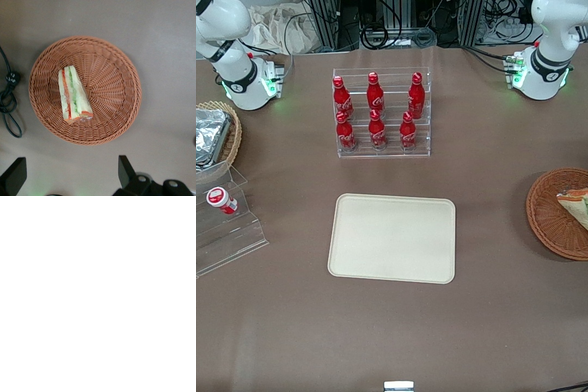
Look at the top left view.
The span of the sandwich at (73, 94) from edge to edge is 63 mm.
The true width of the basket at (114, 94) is 289 mm.
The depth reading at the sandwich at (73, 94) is 369 mm.
